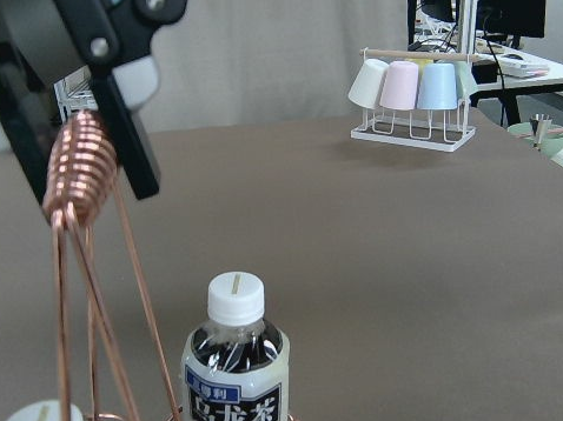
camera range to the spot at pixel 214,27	177.5 cm.
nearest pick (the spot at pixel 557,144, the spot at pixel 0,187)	The spot at pixel 0,187.
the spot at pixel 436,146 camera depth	108.5 cm.
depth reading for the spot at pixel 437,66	103.3 cm.
